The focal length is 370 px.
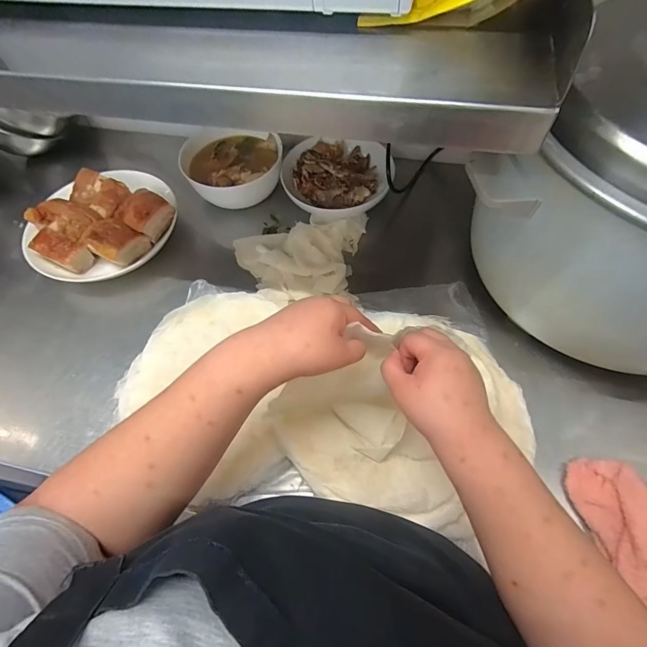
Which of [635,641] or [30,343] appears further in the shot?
[30,343]

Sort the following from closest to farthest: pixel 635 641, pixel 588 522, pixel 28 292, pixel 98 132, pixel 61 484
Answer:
pixel 635 641 < pixel 61 484 < pixel 588 522 < pixel 28 292 < pixel 98 132

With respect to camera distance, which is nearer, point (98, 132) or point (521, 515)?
point (521, 515)

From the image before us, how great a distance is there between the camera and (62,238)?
595 millimetres

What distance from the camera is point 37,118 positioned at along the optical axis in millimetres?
728

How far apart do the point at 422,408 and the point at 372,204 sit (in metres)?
0.433

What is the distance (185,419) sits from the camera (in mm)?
300

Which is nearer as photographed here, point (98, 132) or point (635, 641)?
point (635, 641)

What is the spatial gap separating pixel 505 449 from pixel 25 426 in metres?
0.611

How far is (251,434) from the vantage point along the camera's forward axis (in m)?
0.457

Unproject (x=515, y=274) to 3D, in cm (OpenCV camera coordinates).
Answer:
(24.8, -6.3, 47.0)

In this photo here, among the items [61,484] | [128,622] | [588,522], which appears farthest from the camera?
[588,522]

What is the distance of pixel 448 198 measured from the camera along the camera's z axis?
702 mm

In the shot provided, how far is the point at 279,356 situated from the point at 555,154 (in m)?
0.309

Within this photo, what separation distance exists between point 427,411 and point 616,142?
0.958ft

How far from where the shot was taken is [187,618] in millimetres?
169

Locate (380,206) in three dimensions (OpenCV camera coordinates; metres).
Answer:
(0.110, -0.225, 0.703)

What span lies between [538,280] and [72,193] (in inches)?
30.00

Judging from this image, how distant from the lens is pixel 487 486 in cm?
28.3

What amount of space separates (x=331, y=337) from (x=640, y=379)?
17.90 inches

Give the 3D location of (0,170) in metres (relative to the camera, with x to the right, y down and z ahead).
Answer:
(-0.666, -0.316, 0.754)

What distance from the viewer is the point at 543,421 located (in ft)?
1.610

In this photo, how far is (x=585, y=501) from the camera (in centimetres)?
42.3
